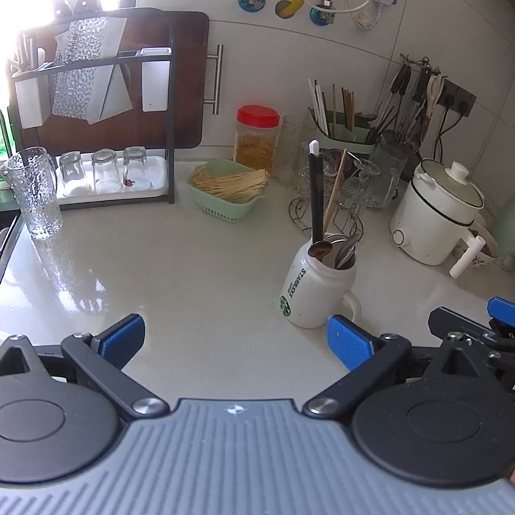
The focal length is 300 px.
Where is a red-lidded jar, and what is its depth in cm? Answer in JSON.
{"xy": [258, 122], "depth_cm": 57.7}
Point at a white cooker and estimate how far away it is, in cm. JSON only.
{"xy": [438, 208], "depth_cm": 47.9}
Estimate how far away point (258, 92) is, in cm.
61.4
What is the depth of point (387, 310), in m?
0.472
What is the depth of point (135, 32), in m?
0.438
